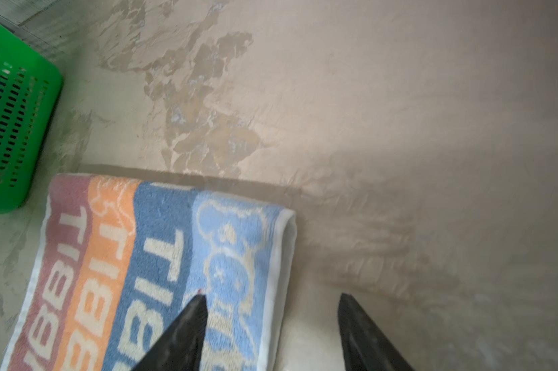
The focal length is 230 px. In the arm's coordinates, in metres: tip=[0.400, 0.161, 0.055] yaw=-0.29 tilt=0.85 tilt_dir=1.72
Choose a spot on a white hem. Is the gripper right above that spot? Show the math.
White hem: pixel (280, 279)
Spot straight below the gripper: (299, 295)
Gap right in the picture ≈ -0.007 m
Gap up in the picture ≈ 0.008 m
Picture right, in the arm's axes = (cos(yaw), sin(yaw)) = (cos(-0.29), sin(-0.29)) = (0.958, -0.286)
Picture up, in the arm's axes = (-sin(yaw), cos(yaw)) = (0.286, 0.958)
Move = gap right × picture right + gap up × picture up = -0.007 × (0.958, -0.286) + 0.008 × (0.286, 0.958) = (-0.004, 0.010) m
New position = tip + move = (0.400, 0.161) + (-0.004, 0.010) = (0.396, 0.171) m
Distance to move = √((-0.004)² + 0.010²) = 0.011 m
Lined up (within 0.02 m)? 0.011 < 0.02, so yes
